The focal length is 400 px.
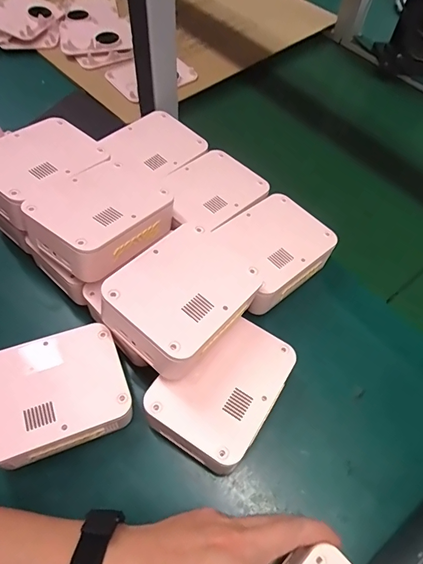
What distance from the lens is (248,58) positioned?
2.308 ft

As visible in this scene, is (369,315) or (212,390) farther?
(369,315)

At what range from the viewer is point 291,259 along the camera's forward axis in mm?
429

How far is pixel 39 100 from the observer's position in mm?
748

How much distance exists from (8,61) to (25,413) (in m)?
0.637

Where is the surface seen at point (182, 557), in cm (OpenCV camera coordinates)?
(-1.9, 18.1, 26.6)

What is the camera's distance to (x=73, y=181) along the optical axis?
41.8 centimetres

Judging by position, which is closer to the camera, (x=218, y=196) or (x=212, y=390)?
(x=212, y=390)

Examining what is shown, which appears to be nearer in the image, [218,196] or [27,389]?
[27,389]

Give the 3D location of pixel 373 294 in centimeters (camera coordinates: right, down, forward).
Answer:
(19.0, 1.4, 47.7)

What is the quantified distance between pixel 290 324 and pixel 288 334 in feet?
0.038

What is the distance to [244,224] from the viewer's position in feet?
1.478

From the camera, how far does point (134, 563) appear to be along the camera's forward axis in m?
0.265

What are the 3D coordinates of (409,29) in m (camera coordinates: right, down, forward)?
(0.324, -0.412, 0.662)

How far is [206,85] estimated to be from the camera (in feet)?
2.067

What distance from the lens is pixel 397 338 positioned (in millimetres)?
449

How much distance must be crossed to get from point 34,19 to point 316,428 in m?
0.763

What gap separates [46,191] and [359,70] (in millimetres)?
609

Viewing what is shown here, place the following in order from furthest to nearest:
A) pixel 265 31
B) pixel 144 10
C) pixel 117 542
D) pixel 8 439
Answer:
pixel 265 31
pixel 144 10
pixel 8 439
pixel 117 542

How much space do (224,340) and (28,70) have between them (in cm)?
64.1

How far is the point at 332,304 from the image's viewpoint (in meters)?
0.458

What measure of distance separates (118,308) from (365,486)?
0.279 m

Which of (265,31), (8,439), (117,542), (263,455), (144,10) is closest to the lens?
(117,542)
